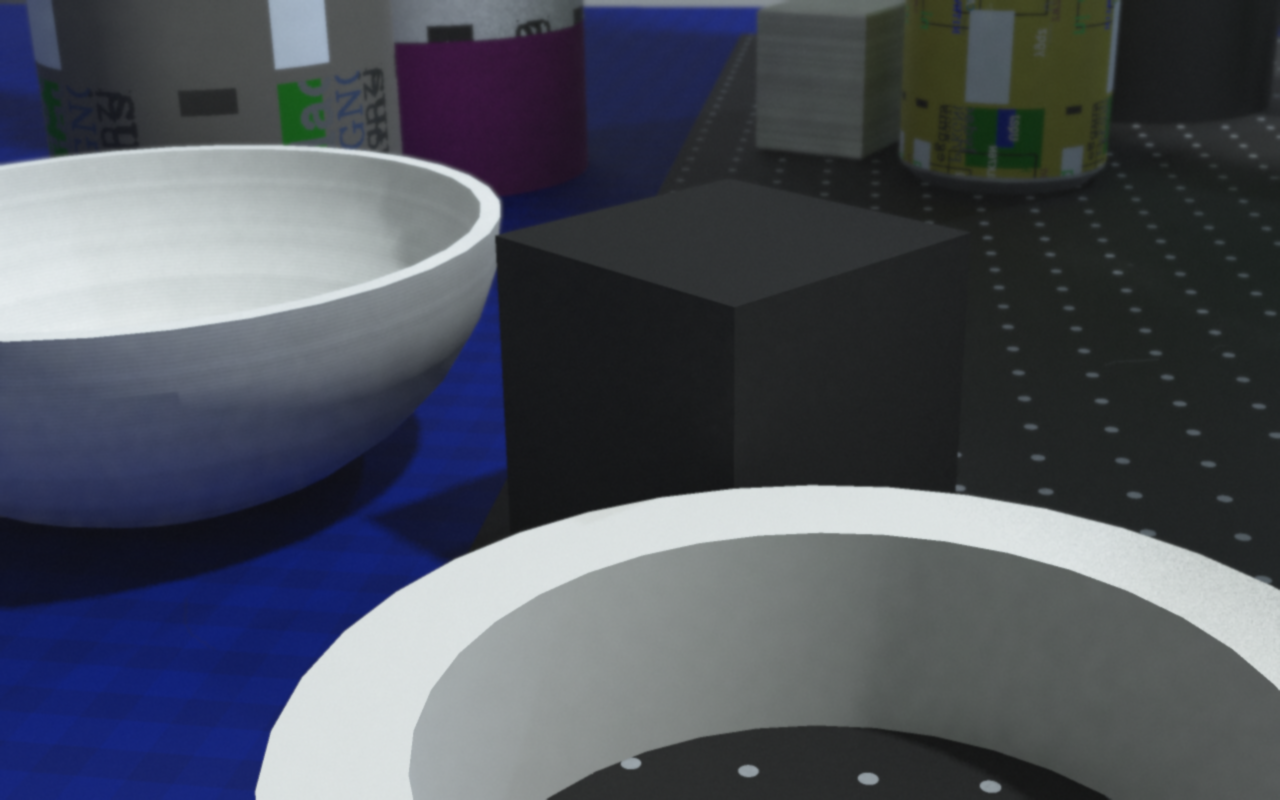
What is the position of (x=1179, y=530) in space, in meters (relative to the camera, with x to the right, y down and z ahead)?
(0.076, 0.018, 0.226)

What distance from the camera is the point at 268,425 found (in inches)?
8.18

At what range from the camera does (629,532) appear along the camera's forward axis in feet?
0.569

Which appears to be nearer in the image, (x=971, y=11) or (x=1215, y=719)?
(x=1215, y=719)

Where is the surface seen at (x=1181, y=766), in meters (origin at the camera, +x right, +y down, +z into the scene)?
(0.053, 0.036, 0.158)

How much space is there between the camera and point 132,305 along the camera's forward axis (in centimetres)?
28.6

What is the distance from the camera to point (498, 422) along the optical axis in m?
0.270

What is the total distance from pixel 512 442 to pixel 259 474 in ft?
0.112

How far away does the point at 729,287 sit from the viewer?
18.8 cm

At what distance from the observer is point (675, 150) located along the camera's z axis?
18.19 inches

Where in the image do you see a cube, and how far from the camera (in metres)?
[727, 350], 0.184 metres

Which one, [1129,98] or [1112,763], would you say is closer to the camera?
[1112,763]

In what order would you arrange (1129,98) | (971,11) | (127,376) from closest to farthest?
(127,376) < (971,11) < (1129,98)

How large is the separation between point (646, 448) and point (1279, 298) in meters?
0.179

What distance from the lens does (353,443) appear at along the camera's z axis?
0.226m

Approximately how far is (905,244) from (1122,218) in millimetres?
196

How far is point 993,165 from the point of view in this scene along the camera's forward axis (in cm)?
39.9

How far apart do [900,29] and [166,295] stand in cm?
24.1
